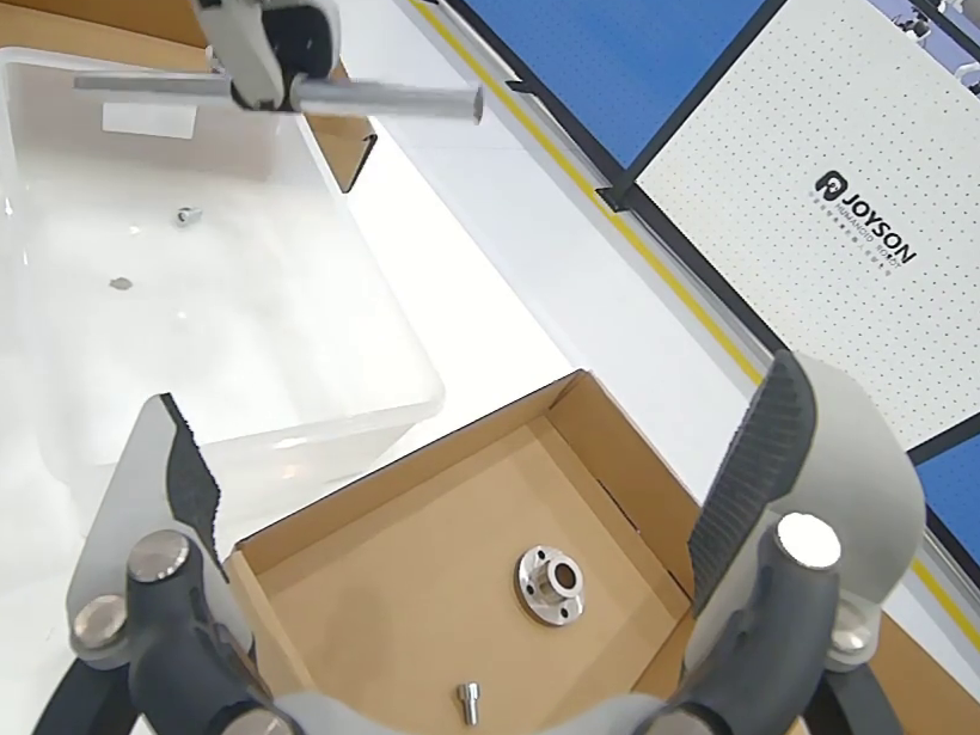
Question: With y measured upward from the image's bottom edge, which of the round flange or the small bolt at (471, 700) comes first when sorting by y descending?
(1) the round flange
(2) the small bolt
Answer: (1)

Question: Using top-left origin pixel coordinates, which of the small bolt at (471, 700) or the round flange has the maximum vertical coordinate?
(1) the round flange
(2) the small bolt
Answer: (2)

